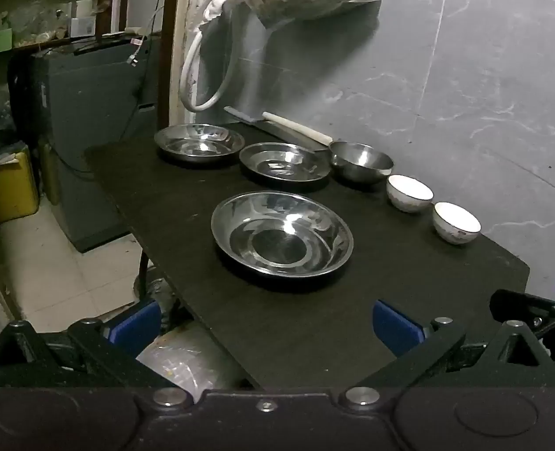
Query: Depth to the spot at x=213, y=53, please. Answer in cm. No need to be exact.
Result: about 84 cm
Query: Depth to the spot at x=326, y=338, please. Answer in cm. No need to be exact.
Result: about 30 cm
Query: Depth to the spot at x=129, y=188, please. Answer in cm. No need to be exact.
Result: about 45 cm
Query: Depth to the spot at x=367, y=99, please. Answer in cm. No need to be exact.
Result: about 62 cm
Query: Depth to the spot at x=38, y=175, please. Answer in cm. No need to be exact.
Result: about 149 cm
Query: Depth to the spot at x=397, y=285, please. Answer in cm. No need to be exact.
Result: about 37 cm
